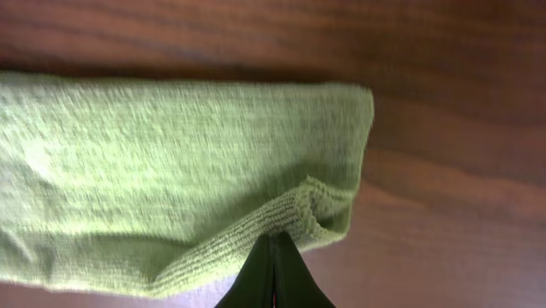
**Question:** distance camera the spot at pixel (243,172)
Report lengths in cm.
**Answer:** 13.7 centimeters.

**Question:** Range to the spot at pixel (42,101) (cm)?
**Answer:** 13.4 centimeters.

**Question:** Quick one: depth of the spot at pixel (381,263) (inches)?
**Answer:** 5.8 inches.

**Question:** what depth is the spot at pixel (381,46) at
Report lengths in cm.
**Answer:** 12.6 centimeters.

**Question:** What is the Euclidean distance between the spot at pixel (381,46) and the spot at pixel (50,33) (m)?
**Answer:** 0.161 meters.

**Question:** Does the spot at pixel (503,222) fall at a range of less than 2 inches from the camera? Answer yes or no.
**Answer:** No.

